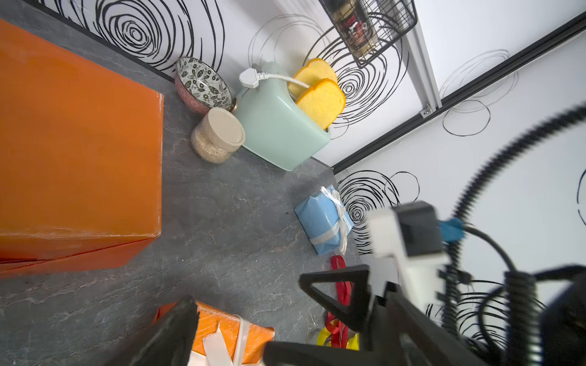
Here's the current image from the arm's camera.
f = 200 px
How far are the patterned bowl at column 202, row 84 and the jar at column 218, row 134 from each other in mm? 180
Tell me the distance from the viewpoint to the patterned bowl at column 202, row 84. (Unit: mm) 459
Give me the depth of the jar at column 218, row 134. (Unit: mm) 357
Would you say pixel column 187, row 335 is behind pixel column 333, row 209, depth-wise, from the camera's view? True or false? False
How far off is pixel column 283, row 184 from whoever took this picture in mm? 572
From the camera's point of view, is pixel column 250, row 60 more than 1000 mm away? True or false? False
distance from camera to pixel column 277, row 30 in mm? 437
